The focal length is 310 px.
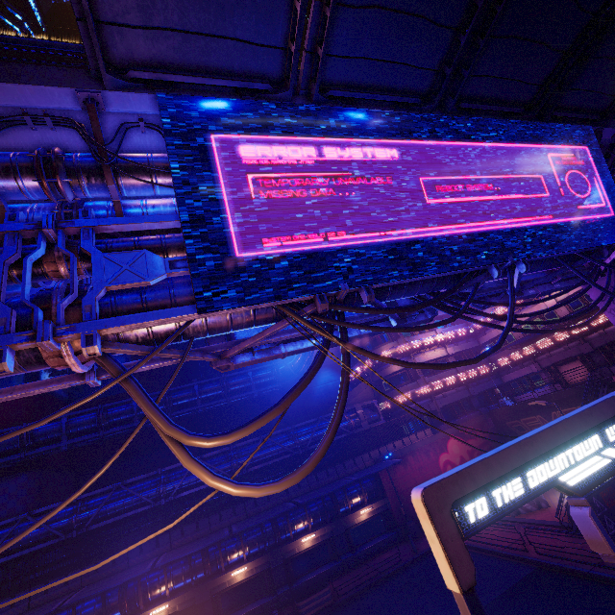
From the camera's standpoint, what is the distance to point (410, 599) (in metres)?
16.4

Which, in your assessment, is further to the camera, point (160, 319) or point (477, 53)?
point (477, 53)

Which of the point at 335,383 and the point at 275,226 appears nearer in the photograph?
the point at 275,226

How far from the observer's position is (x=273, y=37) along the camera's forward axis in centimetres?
635

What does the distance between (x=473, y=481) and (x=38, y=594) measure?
27438 mm

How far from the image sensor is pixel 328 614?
18.0 m

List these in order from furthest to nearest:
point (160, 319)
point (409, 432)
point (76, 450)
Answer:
point (76, 450) → point (409, 432) → point (160, 319)

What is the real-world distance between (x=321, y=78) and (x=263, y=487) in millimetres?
8726

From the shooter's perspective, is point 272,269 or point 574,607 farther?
point 574,607

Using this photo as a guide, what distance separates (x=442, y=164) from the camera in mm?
7992

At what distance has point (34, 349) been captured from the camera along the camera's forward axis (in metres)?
5.09

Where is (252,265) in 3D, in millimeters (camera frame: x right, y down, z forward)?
(-1030, -779, 5730)

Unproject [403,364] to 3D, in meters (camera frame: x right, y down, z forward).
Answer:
(1.87, 1.12, 6.03)

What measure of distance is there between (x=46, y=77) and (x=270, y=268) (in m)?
5.27

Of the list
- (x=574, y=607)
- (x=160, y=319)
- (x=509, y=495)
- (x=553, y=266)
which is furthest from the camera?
(x=574, y=607)

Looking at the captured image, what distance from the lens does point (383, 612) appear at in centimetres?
1611

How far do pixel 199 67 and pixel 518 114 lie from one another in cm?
989

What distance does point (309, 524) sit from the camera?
76.7ft

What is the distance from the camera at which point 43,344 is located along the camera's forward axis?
447cm

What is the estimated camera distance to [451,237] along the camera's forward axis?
297 inches

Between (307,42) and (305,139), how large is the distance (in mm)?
2051

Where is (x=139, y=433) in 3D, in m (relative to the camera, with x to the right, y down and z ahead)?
(-18.37, 13.84, 33.69)

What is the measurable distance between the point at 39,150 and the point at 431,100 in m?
9.32
